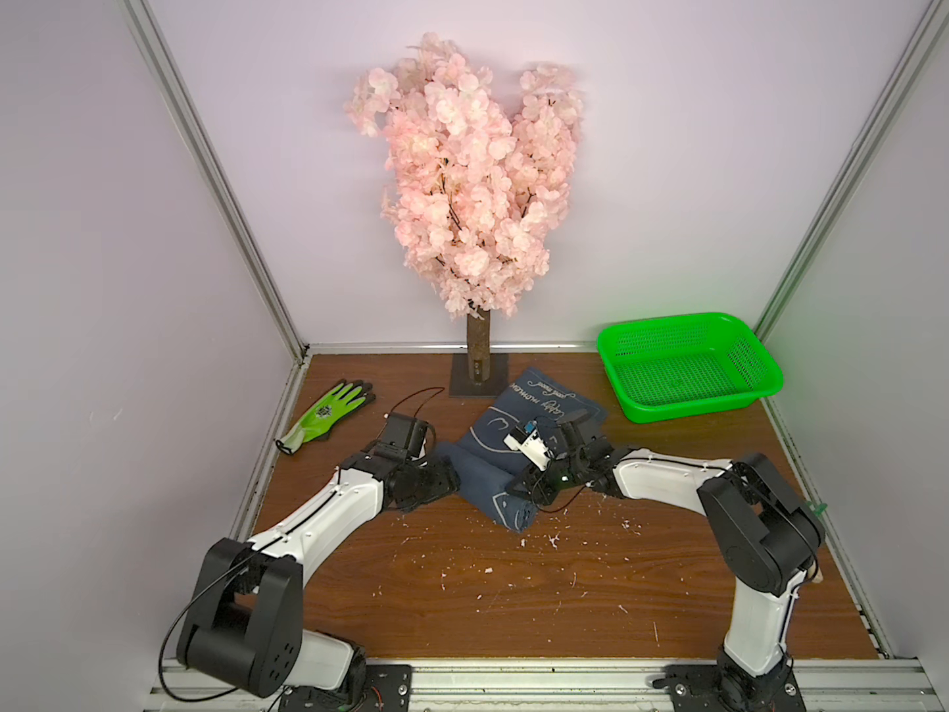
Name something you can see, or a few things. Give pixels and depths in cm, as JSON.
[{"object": "green black work glove", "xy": [349, 395], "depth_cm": 111.5}, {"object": "aluminium front rail", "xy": [617, 694], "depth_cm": 76.0}, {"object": "green plastic basket", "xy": [691, 365], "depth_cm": 118.9}]
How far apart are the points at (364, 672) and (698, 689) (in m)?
0.51
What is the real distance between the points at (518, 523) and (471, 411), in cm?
31.3
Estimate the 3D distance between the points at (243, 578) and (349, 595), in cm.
41.5
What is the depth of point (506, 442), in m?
0.86
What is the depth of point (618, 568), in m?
0.87
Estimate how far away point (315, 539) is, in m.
0.50
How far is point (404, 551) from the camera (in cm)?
90.0
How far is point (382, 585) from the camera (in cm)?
86.0
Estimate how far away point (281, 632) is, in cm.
43.6
